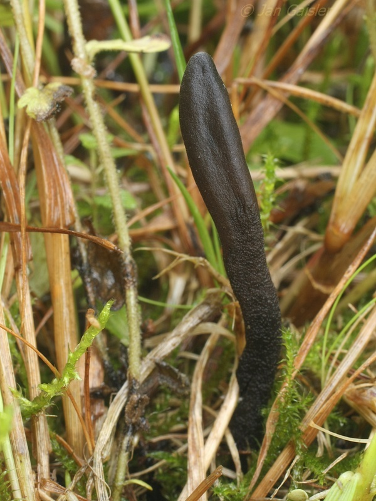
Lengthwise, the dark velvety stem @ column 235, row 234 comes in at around 4.9 centimetres.
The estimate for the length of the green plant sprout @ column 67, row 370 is 1.8 centimetres.
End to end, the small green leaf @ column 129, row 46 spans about 1.3 centimetres.
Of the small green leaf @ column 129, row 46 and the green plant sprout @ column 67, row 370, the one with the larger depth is the small green leaf.
